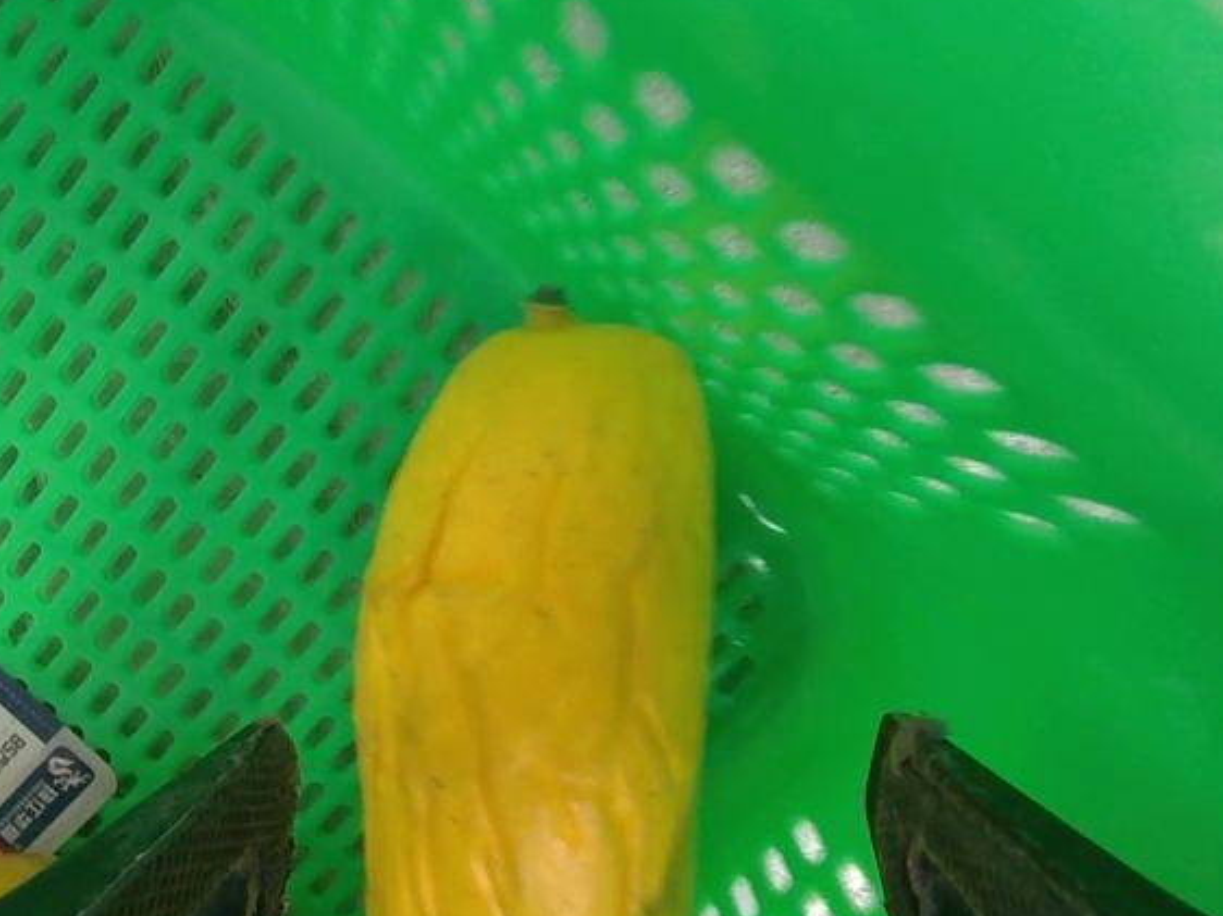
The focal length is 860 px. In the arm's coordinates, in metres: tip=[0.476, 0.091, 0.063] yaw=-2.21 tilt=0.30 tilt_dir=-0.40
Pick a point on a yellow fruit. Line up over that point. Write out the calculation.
Yellow fruit: at (536, 623)
Where the gripper would land: (583, 766)
Error right in the image ≈ -0.006 m
Error up in the image ≈ 0.016 m
Image right, in the arm's axes = (cos(yaw), sin(yaw)) = (cos(-2.21), sin(-2.21)) = (-0.597, -0.803)
Image up, in the arm's axes = (-sin(yaw), cos(yaw)) = (0.803, -0.597)
Move = error right × image right + error up × image up = -0.006 × (-0.597, -0.803) + 0.016 × (0.803, -0.597) = (0.016, -0.005) m
Target = tip + move = (0.476, 0.091) + (0.016, -0.005) = (0.492, 0.086) m
Length of the move = √(0.016² + (-0.005)²) = 0.017 m
Lined up to begin with (within 0.02 m)? 0.017 < 0.02, so yes
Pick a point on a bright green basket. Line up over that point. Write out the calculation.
Bright green basket: at (205, 192)
Where the gripper would land: (583, 766)
Error right in the image ≈ -0.065 m
Error up in the image ≈ 0.070 m
Image right, in the arm's axes = (cos(yaw), sin(yaw)) = (cos(-2.21), sin(-2.21)) = (-0.597, -0.803)
Image up, in the arm's axes = (-sin(yaw), cos(yaw)) = (0.803, -0.597)
Move = error right × image right + error up × image up = -0.065 × (-0.597, -0.803) + 0.070 × (0.803, -0.597) = (0.095, 0.010) m
Target = tip + move = (0.476, 0.091) + (0.095, 0.010) = (0.571, 0.101) m
Length of the move = √(0.095² + 0.010²) = 0.096 m
Lined up to begin with (within 0.02 m)? 0.096 ≥ 0.02, so no
